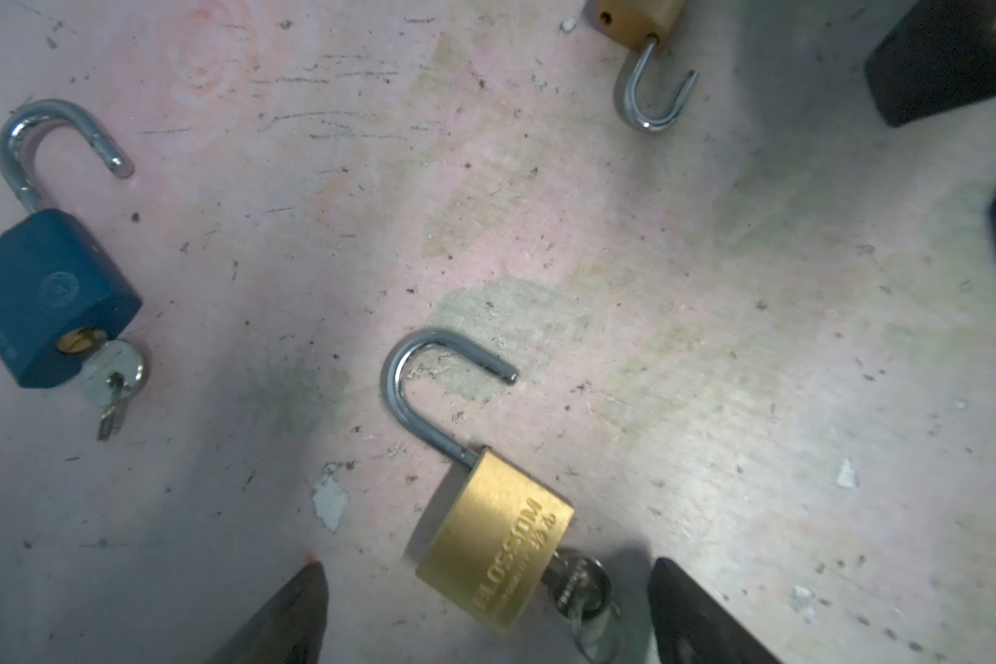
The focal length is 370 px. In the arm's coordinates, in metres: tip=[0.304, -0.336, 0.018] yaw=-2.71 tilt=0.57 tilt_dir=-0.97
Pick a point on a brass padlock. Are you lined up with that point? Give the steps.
Brass padlock: at (494, 540)
Going straight down, the gripper lands at: (481, 578)
Error right in the picture ≈ 0.003 m
Error up in the picture ≈ 0.010 m
Picture right, in the arm's axes = (cos(yaw), sin(yaw)) = (cos(-2.71), sin(-2.71)) = (-0.908, -0.418)
Picture up, in the arm's axes = (-sin(yaw), cos(yaw)) = (0.418, -0.908)
Move = error right × picture right + error up × picture up = 0.003 × (-0.908, -0.418) + 0.010 × (0.418, -0.908) = (0.001, -0.010) m
New position = tip + move = (0.304, -0.336) + (0.001, -0.010) = (0.305, -0.346) m
Length of the move = √(0.001² + (-0.010)²) = 0.010 m
Lined up (within 0.02 m)? 0.010 < 0.02, so yes
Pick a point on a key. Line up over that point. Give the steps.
Key: at (577, 587)
Going straight down, the gripper lands at: (481, 578)
Error right in the picture ≈ 0.024 m
Error up in the picture ≈ -0.003 m
Picture right, in the arm's axes = (cos(yaw), sin(yaw)) = (cos(-2.71), sin(-2.71)) = (-0.908, -0.418)
Picture up, in the arm's axes = (-sin(yaw), cos(yaw)) = (0.418, -0.908)
Move = error right × picture right + error up × picture up = 0.024 × (-0.908, -0.418) + (-0.003) × (0.418, -0.908) = (-0.023, -0.007) m
New position = tip + move = (0.304, -0.336) + (-0.023, -0.007) = (0.281, -0.343) m
Length of the move = √((-0.023)² + (-0.007)²) = 0.024 m
Lined up before the move (within 0.02 m)? 0.024 ≥ 0.02, so no
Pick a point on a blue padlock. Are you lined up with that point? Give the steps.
Blue padlock: at (48, 299)
Going straight down, the gripper lands at: (481, 578)
Error right in the picture ≈ -0.122 m
Error up in the picture ≈ 0.070 m
Picture right, in the arm's axes = (cos(yaw), sin(yaw)) = (cos(-2.71), sin(-2.71)) = (-0.908, -0.418)
Picture up, in the arm's axes = (-sin(yaw), cos(yaw)) = (0.418, -0.908)
Move = error right × picture right + error up × picture up = -0.122 × (-0.908, -0.418) + 0.070 × (0.418, -0.908) = (0.140, -0.013) m
New position = tip + move = (0.304, -0.336) + (0.140, -0.013) = (0.444, -0.349) m
Length of the move = √(0.140² + (-0.013)²) = 0.141 m
Lined up (within 0.02 m)? 0.141 ≥ 0.02, so no
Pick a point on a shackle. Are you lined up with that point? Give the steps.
Shackle: at (395, 383)
Going straight down, the gripper lands at: (481, 578)
Error right in the picture ≈ -0.026 m
Error up in the picture ≈ 0.047 m
Picture right, in the arm's axes = (cos(yaw), sin(yaw)) = (cos(-2.71), sin(-2.71)) = (-0.908, -0.418)
Picture up, in the arm's axes = (-sin(yaw), cos(yaw)) = (0.418, -0.908)
Move = error right × picture right + error up × picture up = -0.026 × (-0.908, -0.418) + 0.047 × (0.418, -0.908) = (0.043, -0.032) m
New position = tip + move = (0.304, -0.336) + (0.043, -0.032) = (0.347, -0.368) m
Length of the move = √(0.043² + (-0.032)²) = 0.054 m
Lined up (within 0.02 m)? 0.054 ≥ 0.02, so no
